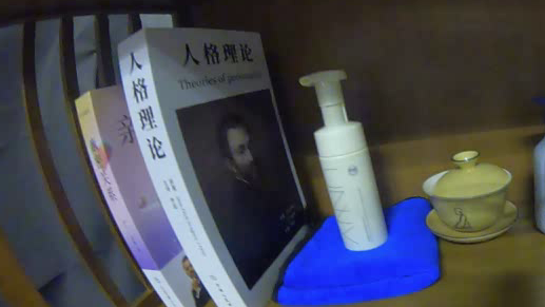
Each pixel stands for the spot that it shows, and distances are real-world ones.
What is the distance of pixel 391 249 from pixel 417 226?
1.76 inches

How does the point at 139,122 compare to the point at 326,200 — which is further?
the point at 326,200

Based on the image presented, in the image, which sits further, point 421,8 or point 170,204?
point 421,8

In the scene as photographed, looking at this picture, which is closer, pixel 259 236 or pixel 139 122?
pixel 139 122

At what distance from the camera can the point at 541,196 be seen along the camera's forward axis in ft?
0.689

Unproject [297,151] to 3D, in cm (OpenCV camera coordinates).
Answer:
(3.0, -0.3, 40.9)

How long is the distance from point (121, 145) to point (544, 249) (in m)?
0.357

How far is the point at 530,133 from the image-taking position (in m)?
0.271

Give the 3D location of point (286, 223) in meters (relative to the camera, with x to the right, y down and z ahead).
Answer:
(0.012, 0.077, 0.334)

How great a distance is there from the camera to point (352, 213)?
28.0cm

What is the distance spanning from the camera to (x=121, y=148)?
26.8 centimetres

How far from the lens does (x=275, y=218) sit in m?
0.321

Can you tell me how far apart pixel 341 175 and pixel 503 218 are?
0.150m

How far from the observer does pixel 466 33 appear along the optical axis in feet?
0.928

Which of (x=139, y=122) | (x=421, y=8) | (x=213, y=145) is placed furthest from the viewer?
(x=421, y=8)

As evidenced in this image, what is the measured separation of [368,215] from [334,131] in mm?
86

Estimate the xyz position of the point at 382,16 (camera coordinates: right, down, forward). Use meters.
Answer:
(0.099, -0.166, 0.322)

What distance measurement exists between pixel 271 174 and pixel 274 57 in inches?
6.35

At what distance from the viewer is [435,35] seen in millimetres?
299

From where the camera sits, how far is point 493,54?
274mm

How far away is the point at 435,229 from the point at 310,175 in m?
0.175

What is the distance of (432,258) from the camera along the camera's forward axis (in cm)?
22.3

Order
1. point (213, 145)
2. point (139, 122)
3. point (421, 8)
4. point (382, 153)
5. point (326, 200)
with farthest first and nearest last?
1. point (326, 200)
2. point (382, 153)
3. point (421, 8)
4. point (213, 145)
5. point (139, 122)
